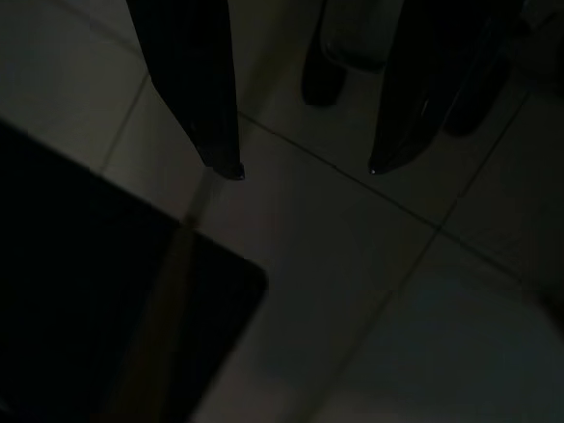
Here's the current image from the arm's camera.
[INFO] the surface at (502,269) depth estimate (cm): 70
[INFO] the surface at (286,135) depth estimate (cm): 69
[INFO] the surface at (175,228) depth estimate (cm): 69
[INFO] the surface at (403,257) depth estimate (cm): 71
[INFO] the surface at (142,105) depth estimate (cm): 71
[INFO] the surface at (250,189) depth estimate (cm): 71
